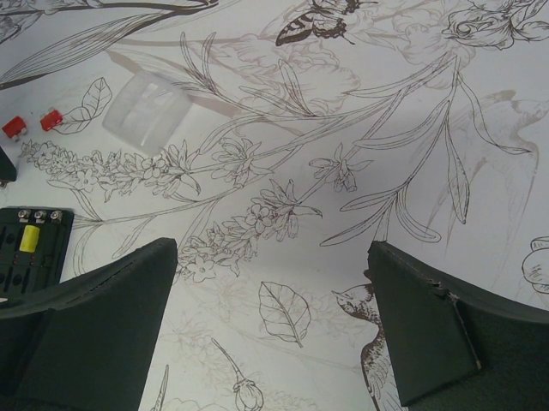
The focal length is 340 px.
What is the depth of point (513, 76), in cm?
25.2
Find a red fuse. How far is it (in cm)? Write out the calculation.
Position in the image: (15, 128)
Edges: (7, 135), (23, 122)
Span in the image = sqrt((23 - 7)**2 + (135 - 122)**2) = 21 px
Physical span ~ 1.8 cm
Depth = focal length * physical span / span in the image = 340 * 1.8 / 21 = 29.1 cm
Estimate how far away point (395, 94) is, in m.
0.262
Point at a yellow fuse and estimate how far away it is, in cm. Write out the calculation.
Position in the image: (31, 233)
Edges: (26, 252), (33, 226)
Span in the image = sqrt((33 - 26)**2 + (252 - 226)**2) = 27 px
Physical span ~ 1.9 cm
Depth = focal length * physical span / span in the image = 340 * 1.9 / 27 = 23.9 cm
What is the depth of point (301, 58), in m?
0.283
